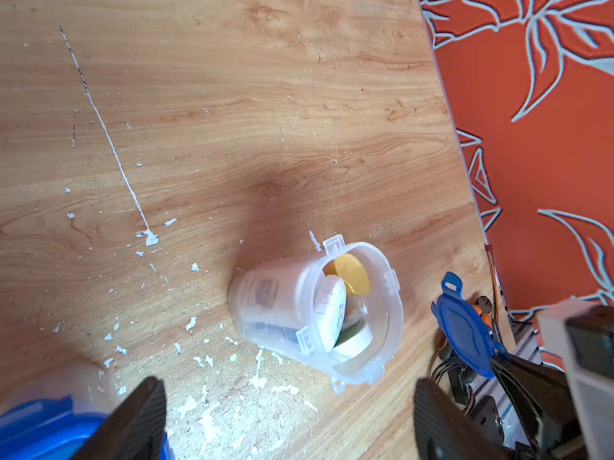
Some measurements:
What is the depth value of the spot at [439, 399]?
8.6 centimetres
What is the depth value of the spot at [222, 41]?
32.7 centimetres
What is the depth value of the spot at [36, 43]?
23.0 centimetres
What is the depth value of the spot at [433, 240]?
49.8 centimetres
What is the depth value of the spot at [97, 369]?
23.0 centimetres
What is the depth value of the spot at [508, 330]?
58.9 centimetres
